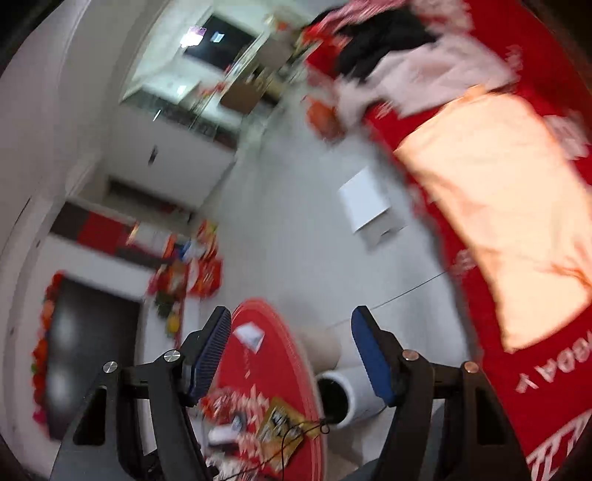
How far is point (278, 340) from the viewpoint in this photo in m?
0.700

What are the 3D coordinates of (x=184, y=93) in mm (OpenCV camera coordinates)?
(-2043, -3086, 3246)

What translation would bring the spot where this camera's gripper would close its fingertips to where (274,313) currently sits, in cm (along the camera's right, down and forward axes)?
(-5.7, 17.1, 63.3)

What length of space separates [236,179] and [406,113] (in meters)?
2.801

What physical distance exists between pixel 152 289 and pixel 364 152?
254.5cm

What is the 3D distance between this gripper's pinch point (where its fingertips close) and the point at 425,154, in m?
0.528

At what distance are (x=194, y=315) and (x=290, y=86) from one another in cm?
353.4

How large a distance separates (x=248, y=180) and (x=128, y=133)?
226.1 cm

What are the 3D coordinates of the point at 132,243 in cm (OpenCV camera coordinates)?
(-207.8, -12.1, 247.7)

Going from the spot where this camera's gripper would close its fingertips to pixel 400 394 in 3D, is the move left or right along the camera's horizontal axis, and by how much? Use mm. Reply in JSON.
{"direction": "right", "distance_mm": 39}

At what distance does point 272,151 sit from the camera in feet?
7.838

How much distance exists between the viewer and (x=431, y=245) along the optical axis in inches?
32.05

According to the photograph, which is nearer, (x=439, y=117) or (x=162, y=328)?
(x=439, y=117)

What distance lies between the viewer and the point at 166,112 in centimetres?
281.4

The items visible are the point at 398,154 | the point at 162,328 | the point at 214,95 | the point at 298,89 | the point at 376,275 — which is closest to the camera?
the point at 398,154

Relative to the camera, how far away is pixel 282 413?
555 mm

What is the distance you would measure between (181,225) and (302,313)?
3.625 metres

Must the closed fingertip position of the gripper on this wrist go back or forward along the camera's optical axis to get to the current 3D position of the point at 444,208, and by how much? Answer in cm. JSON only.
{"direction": "forward", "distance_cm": 26.7}

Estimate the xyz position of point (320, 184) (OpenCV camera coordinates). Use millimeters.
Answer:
(208, -472, 1526)

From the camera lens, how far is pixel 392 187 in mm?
1051

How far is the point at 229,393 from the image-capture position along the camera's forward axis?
809 mm

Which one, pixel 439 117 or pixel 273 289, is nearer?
pixel 439 117

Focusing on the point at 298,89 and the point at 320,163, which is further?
the point at 298,89

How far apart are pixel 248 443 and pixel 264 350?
0.408m

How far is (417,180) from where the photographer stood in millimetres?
486

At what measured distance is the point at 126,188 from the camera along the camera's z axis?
3333mm

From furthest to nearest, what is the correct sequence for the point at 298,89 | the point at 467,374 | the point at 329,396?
1. the point at 298,89
2. the point at 329,396
3. the point at 467,374
